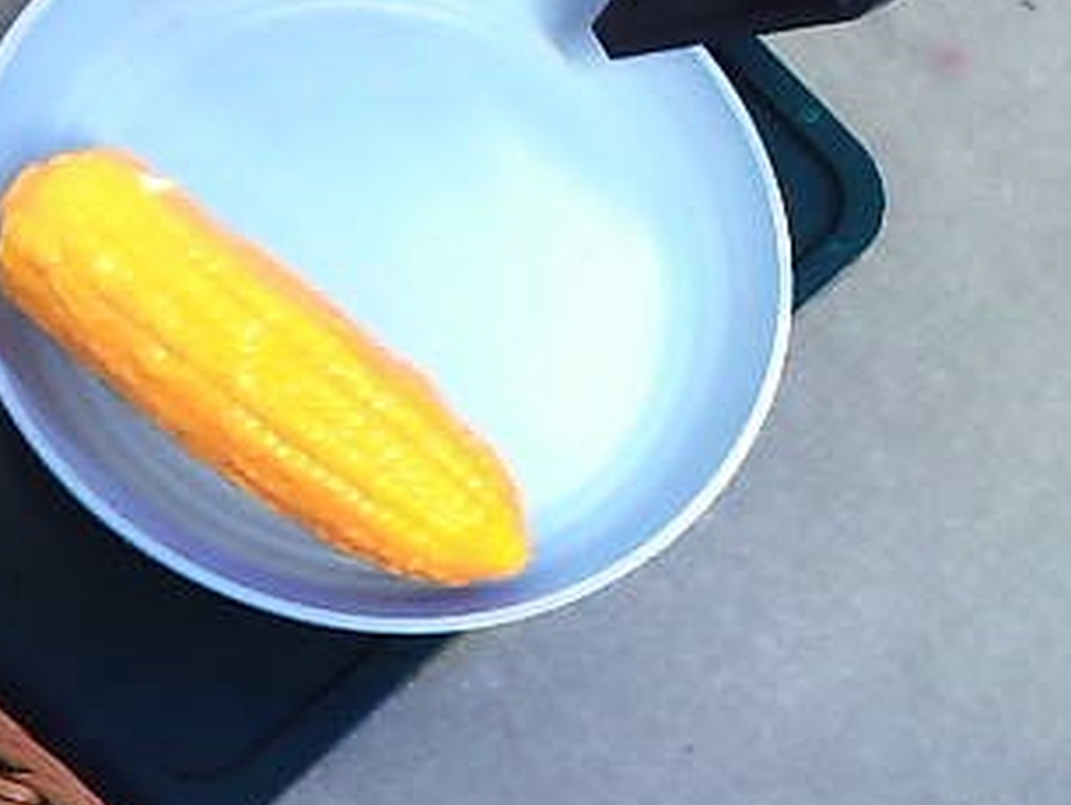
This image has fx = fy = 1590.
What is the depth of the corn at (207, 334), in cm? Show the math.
Actual size ≈ 14.0 cm
Edge pixels: (12, 183), (512, 572)
Size in pixels = √((512 − 12)² + (572 − 183)²) = 633 px
Distance from the camera = focal length × actual size / size in pixels = 1590 × 14.0 / 633 = 35.2 cm
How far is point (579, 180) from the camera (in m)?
0.437
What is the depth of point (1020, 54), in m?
0.500
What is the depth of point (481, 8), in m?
0.435
